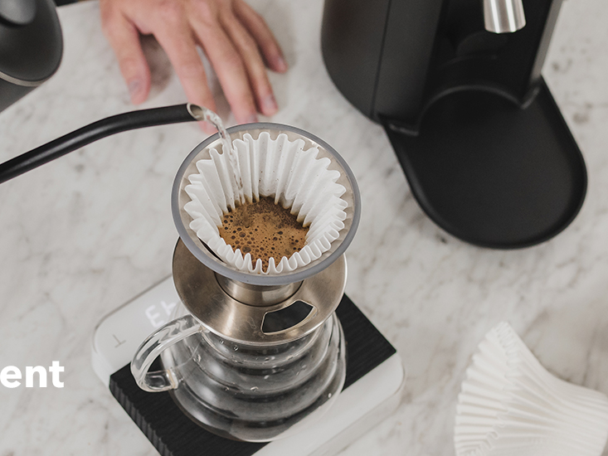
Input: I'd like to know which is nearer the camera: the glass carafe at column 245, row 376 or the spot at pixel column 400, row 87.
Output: I'd say the glass carafe at column 245, row 376.
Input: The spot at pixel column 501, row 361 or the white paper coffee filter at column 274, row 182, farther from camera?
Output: The spot at pixel column 501, row 361, it's more distant.
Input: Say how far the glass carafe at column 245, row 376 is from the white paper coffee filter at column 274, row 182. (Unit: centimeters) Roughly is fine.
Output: I'd say 15 cm.
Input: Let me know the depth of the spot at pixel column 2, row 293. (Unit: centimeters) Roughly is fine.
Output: That's 89 cm.
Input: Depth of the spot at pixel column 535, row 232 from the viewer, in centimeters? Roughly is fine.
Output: 89 cm or so.
